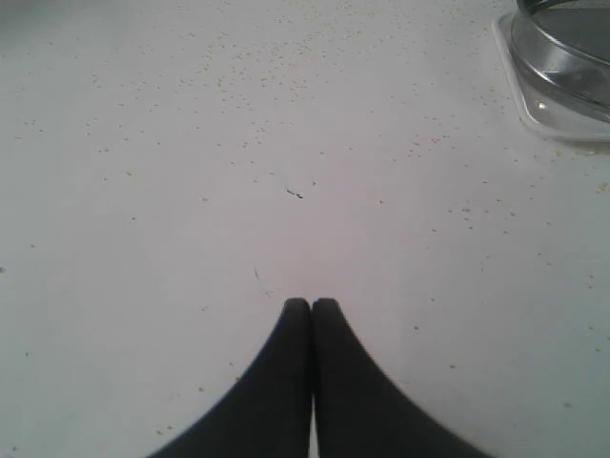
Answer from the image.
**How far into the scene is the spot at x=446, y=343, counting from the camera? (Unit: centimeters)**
24.0 centimeters

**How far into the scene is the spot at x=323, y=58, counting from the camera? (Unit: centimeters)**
44.5 centimeters

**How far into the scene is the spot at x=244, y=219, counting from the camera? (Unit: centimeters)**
30.8 centimeters

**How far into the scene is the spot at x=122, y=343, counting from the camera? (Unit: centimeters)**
25.2 centimeters

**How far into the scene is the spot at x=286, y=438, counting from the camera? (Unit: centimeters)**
6.3 centimeters

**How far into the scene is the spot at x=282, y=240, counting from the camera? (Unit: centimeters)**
29.4 centimeters

